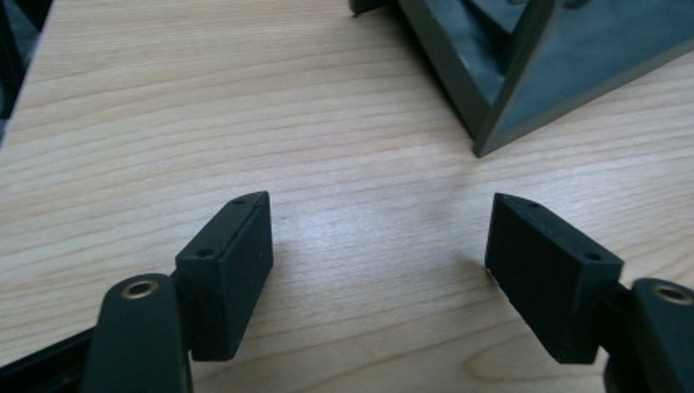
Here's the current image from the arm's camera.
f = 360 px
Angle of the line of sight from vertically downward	27 degrees
